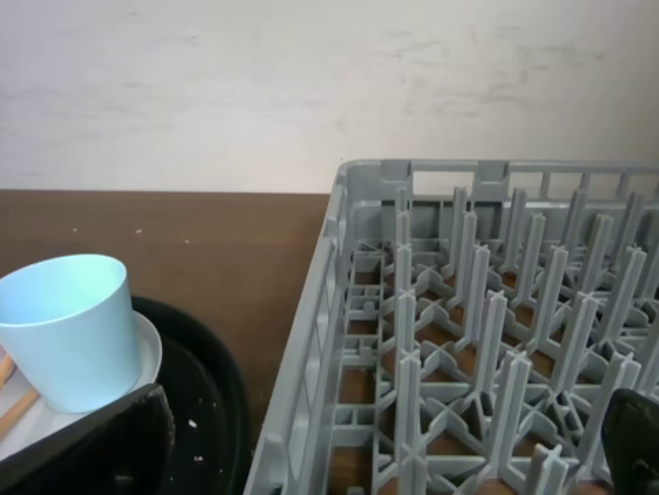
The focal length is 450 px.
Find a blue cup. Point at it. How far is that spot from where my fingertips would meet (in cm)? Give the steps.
Where the fingertips would meet: at (379, 410), depth ≈ 9.5 cm
Blue cup: at (80, 371), depth ≈ 27.0 cm
Forward = object depth - fingertip depth = 27.0 - 9.5 = 17.5 cm
Right of the fingertips ≈ -18.4 cm
Down from the fingertips ≈ 4.2 cm
Total distance = √(forward² + right² + down²) = √(17.5² + (-18.4)² + 4.2²) = 25.7 cm
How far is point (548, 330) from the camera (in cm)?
34.0
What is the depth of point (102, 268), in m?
0.301
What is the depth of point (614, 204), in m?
0.449
